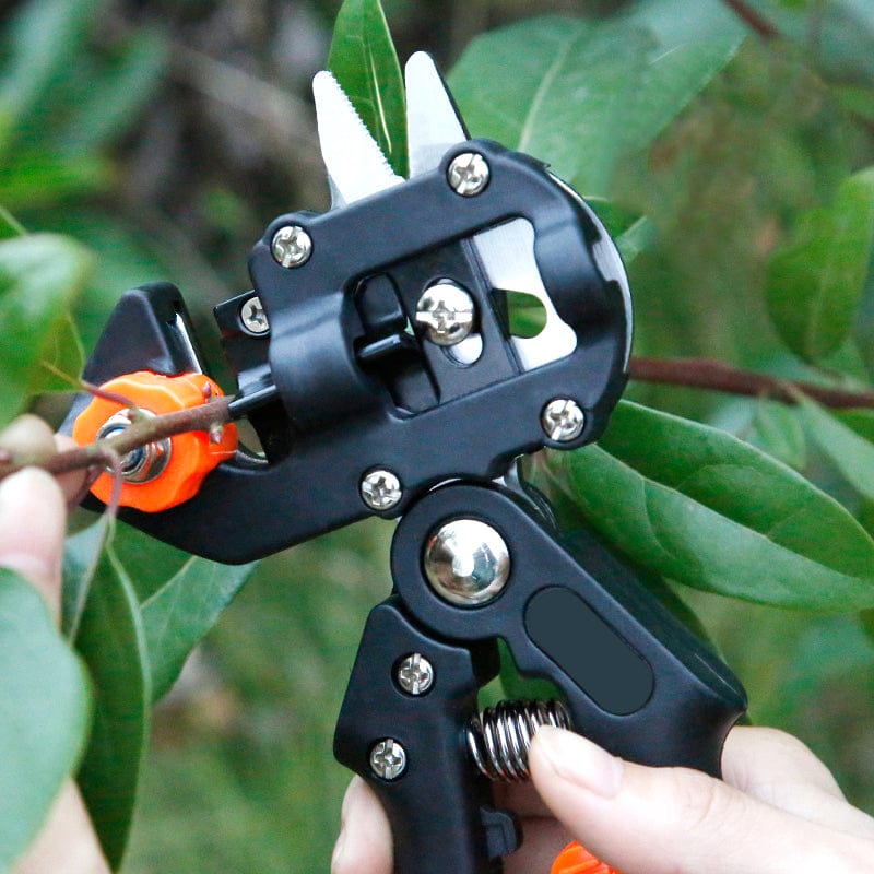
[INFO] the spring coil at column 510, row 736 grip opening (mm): 16
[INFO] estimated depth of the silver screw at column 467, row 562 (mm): 388
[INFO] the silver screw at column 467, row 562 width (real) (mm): 17
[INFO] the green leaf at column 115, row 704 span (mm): 59
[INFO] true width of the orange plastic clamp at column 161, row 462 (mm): 27
